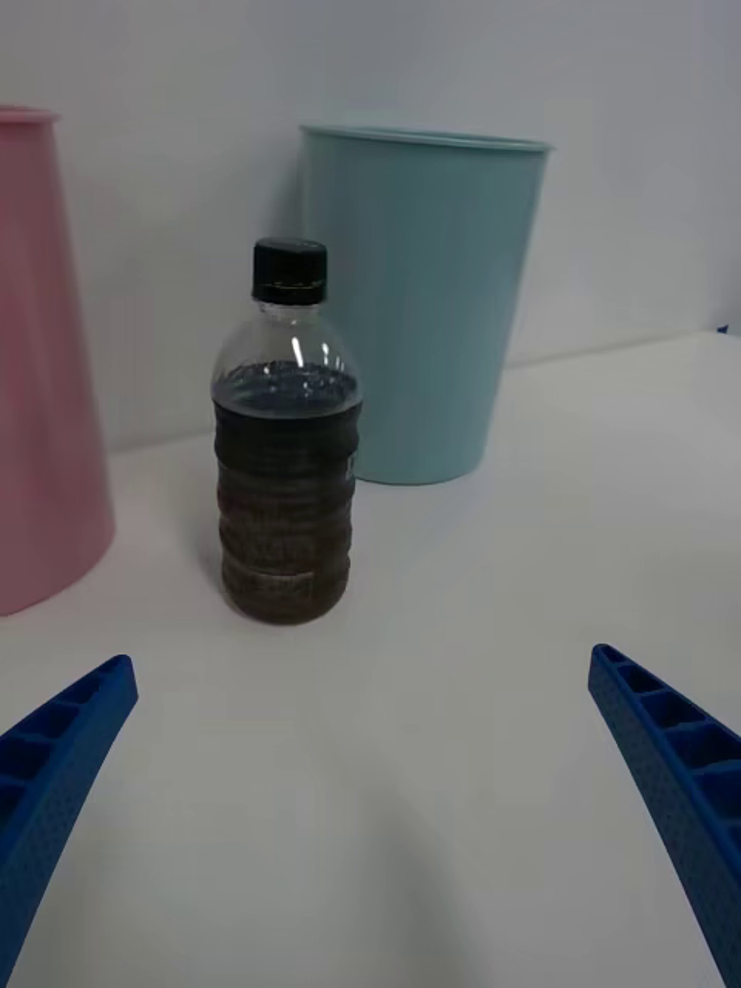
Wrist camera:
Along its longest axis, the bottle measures 0.184 m.
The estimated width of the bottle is 0.064 m.
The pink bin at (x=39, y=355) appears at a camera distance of 0.273 m.
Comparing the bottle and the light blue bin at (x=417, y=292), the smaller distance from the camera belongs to the bottle.
